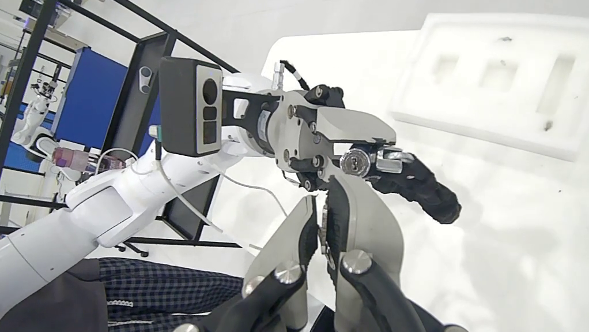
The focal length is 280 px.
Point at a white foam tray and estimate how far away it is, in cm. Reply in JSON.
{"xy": [516, 80], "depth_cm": 41.7}
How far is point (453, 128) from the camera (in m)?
0.466
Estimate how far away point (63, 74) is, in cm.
267.7
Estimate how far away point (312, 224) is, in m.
0.120
